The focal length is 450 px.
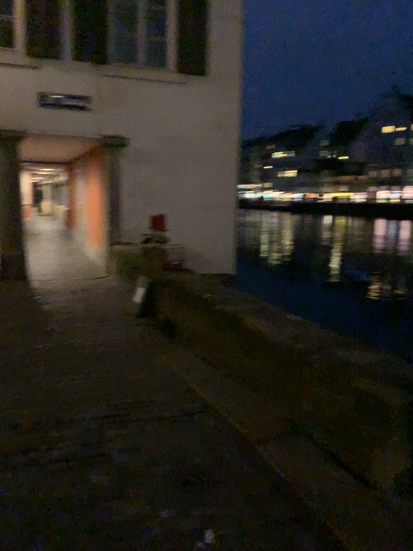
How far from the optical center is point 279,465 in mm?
2332

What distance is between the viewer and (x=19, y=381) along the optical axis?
3.32 meters

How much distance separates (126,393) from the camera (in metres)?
3.24

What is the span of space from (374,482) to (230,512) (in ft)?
2.23

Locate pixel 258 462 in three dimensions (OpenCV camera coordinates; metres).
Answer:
(0.28, 1.03, 2.41)

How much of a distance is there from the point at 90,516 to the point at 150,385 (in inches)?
58.8

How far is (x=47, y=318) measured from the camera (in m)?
4.97

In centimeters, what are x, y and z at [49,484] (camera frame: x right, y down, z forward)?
(-73, 101, 213)

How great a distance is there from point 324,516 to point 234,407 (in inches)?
42.8

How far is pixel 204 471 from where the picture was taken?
2336 mm

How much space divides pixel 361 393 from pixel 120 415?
1510 millimetres

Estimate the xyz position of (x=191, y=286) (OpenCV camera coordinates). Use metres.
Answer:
(-0.14, 0.17, 4.49)

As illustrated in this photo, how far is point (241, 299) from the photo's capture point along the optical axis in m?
3.82

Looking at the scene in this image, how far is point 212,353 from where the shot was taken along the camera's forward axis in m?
3.90

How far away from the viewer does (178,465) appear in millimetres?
2385

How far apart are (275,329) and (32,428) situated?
1628mm

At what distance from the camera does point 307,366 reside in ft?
8.60
